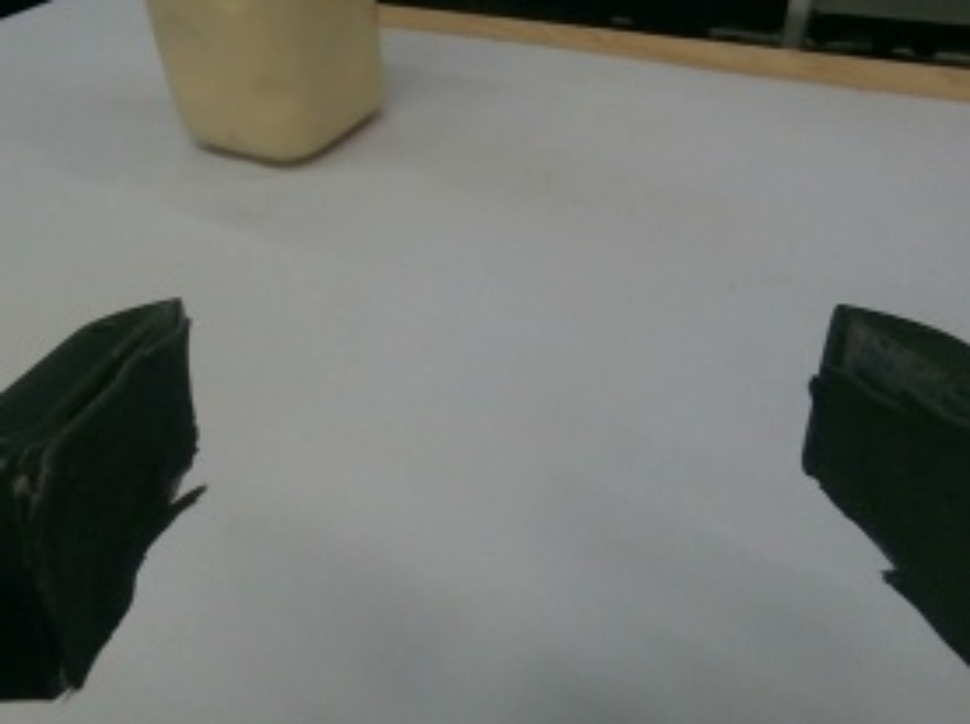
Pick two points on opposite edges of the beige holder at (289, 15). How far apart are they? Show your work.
Physical size ≈ 9.8 cm
Endpoints: (154, 34), (373, 4)
Apparent size = √((373 − 154)² + (34 − 4)²) = 221 px
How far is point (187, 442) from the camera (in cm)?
8.9
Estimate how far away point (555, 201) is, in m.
0.309
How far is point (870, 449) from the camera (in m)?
0.083
